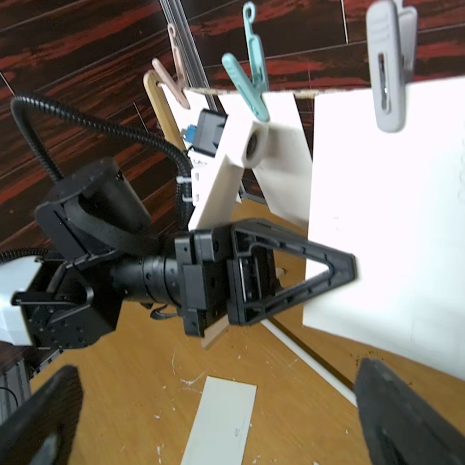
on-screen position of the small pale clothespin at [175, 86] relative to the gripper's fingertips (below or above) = above
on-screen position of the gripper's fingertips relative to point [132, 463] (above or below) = above
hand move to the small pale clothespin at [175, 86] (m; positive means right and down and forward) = [-0.047, -0.039, 0.322]
